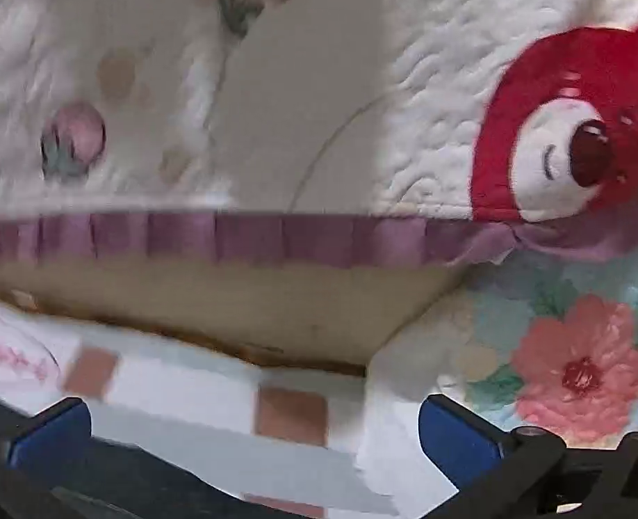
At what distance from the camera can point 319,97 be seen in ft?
1.30

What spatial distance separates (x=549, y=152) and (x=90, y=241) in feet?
1.33

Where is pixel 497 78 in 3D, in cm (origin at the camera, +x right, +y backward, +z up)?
(14.1, -37.0, 14.0)

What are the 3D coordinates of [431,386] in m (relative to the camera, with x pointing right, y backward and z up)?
(0.112, -0.490, -0.122)

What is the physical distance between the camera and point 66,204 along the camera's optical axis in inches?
17.16

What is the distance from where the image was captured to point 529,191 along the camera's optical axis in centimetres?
38.1

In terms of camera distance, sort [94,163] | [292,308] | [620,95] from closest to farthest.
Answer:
[620,95]
[94,163]
[292,308]

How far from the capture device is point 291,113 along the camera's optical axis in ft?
1.31

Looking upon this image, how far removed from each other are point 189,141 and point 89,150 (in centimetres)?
9.4

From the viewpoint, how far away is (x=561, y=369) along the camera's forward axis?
1.531 feet

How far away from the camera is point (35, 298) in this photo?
490 millimetres

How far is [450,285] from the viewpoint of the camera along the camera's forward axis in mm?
476

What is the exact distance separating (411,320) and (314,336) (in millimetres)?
98

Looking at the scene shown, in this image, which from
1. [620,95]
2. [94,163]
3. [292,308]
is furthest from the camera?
[292,308]

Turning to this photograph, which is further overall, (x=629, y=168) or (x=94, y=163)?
(x=94, y=163)

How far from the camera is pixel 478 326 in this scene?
479 millimetres

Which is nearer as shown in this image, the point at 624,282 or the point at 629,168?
the point at 629,168

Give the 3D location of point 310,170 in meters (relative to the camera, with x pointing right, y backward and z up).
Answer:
(-0.006, -0.414, 0.072)

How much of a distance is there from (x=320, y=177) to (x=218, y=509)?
264 mm

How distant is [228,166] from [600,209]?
30.7 centimetres

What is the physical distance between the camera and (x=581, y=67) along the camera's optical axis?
345 mm

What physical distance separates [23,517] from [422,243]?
0.39m
